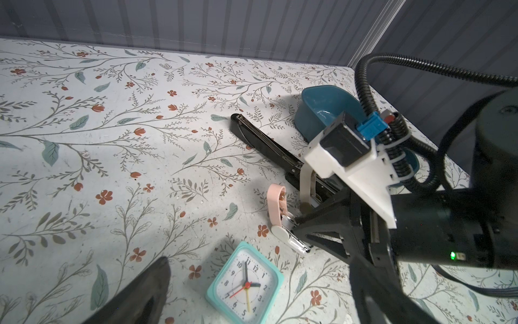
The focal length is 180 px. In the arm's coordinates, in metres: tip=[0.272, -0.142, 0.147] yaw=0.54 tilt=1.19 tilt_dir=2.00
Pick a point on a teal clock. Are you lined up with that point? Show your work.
Teal clock: pixel (245, 286)
Spot straight below the gripper: (227, 296)
Offset right in the picture: about 0.018 m
Offset up in the picture: about 0.008 m
Picture right, in the arm's axes = (cos(yaw), sin(yaw)) = (cos(0.54), sin(0.54)) = (0.858, 0.514)
Picture up, in the arm's axes = (-sin(yaw), cos(yaw)) = (-0.514, 0.858)
Move = offset right * picture right + offset up * picture up = 0.018 * (0.858, 0.514) + 0.008 * (-0.514, 0.858) = (0.011, 0.016) m
Goal = tip + move = (0.272, -0.142) + (0.011, 0.016) = (0.283, -0.126) m
Length of the move = sqrt(0.011^2 + 0.016^2) = 0.019 m
Lined up (within 0.02 m)? 0.019 < 0.02, so yes
